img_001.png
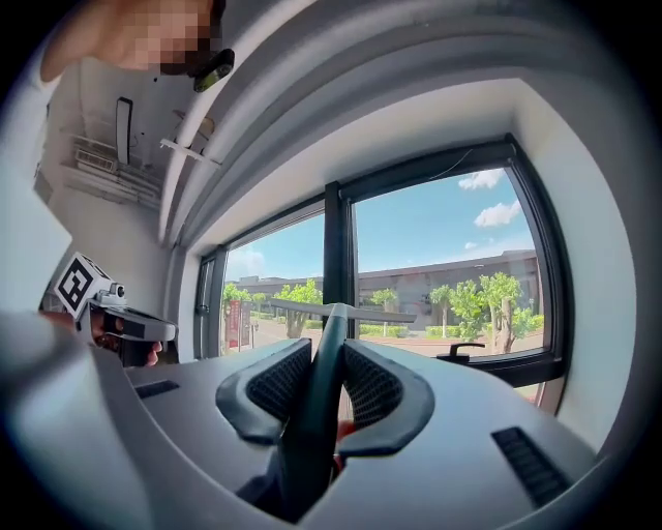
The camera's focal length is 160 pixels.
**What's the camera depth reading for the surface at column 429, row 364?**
6.2 cm.

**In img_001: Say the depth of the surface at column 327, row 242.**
74.4 cm.

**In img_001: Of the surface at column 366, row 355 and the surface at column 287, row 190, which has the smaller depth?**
The surface at column 366, row 355.

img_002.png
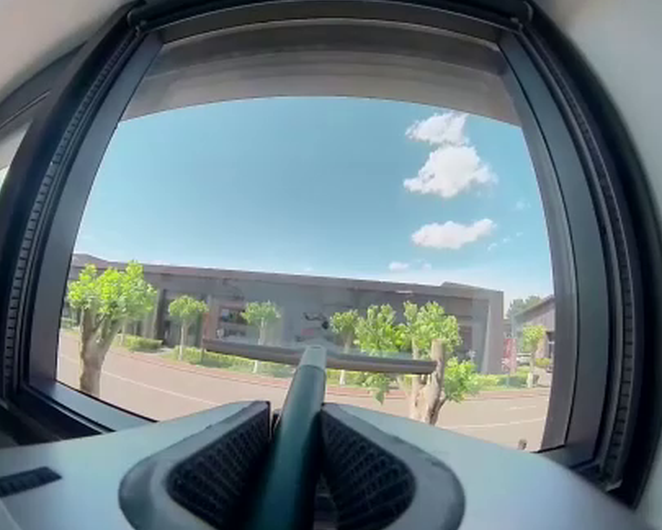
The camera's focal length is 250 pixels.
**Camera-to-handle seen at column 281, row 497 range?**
6.2 cm.

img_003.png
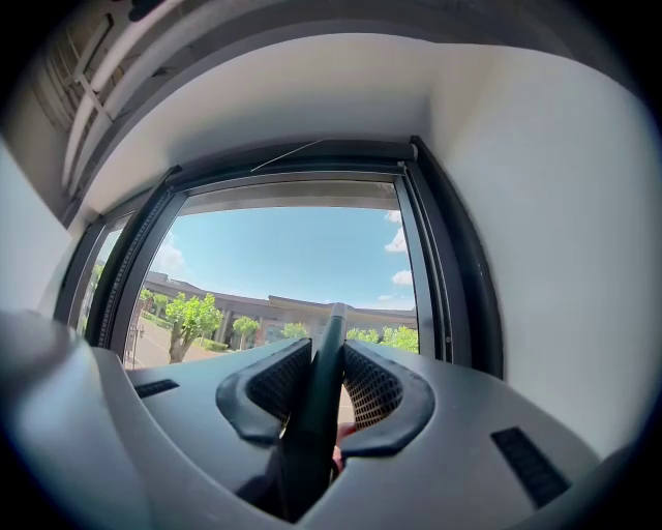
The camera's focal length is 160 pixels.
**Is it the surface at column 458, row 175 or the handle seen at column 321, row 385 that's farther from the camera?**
The surface at column 458, row 175.

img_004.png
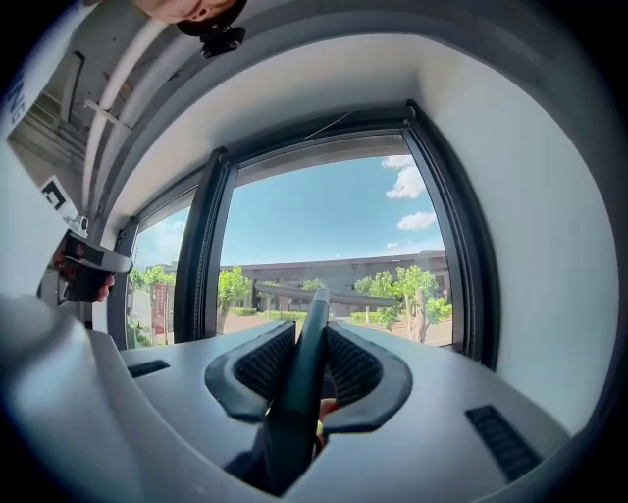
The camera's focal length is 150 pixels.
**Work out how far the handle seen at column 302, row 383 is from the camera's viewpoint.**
6.6 cm.

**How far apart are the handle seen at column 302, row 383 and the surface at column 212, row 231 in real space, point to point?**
61.7 cm.

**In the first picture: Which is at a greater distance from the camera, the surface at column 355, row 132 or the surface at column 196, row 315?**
The surface at column 196, row 315.

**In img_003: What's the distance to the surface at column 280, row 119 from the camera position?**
33.8 cm.

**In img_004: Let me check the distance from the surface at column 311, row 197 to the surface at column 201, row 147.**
67.6 cm.

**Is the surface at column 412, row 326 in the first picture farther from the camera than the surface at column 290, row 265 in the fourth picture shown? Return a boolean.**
True

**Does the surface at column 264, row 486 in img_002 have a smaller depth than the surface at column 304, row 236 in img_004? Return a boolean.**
True

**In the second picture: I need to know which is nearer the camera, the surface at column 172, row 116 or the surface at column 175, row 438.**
The surface at column 175, row 438.

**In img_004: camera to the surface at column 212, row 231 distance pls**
52.5 cm.

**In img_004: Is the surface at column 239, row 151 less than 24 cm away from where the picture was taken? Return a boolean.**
False

